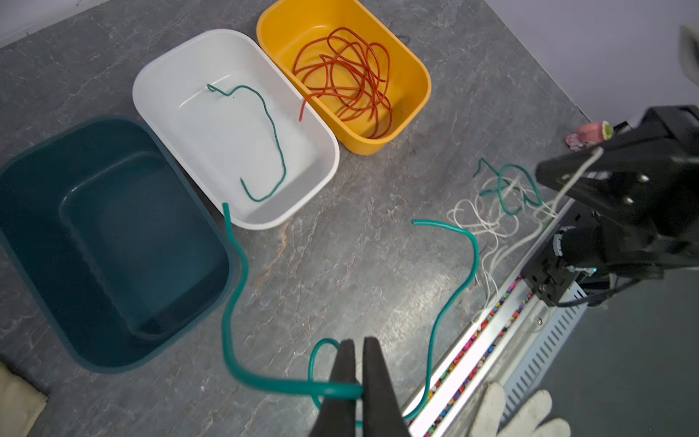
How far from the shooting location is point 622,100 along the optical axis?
18.87 inches

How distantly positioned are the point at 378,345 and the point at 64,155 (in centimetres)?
40.1

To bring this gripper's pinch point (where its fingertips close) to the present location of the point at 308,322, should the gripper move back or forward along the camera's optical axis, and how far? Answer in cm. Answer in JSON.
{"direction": "forward", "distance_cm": 23.8}

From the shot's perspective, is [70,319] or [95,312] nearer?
[70,319]

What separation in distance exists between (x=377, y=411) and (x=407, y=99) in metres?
0.418

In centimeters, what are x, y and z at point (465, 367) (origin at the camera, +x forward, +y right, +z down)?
(36.0, 16.3, 20.8)

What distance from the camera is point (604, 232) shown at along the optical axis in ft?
1.130

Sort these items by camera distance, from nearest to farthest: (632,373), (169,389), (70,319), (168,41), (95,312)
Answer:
(70,319)
(95,312)
(169,389)
(168,41)
(632,373)

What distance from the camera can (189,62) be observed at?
0.324m

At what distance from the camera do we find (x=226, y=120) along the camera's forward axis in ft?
1.190

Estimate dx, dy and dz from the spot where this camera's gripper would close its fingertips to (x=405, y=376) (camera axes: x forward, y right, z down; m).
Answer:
(0.246, 0.072, 0.157)

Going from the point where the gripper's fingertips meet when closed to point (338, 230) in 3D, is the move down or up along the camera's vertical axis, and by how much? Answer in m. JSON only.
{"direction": "up", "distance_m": 0.030}

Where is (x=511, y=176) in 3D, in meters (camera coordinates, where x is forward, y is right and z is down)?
(0.436, 0.279, -0.064)

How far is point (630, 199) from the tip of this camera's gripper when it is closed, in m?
0.248

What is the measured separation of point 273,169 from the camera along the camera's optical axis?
361mm

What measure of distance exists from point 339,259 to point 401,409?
0.207 metres

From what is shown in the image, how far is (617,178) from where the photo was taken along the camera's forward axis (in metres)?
0.201

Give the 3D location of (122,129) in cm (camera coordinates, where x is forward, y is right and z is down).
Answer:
(29.1, -27.4, -9.5)

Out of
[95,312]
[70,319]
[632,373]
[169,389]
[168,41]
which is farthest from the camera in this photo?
[632,373]

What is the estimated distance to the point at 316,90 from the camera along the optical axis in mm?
395

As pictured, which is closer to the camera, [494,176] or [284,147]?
[284,147]

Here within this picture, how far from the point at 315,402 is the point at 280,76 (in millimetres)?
396

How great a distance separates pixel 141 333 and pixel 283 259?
0.179 m

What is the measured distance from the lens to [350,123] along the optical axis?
15.59 inches

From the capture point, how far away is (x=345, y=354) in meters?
0.084

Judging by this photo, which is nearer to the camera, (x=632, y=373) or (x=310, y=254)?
(x=310, y=254)

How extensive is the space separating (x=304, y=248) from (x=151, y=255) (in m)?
0.190
